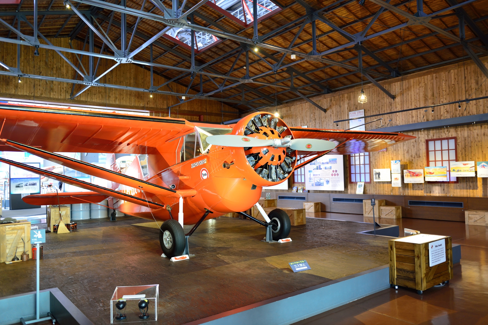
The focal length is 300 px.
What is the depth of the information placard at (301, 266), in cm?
435.2
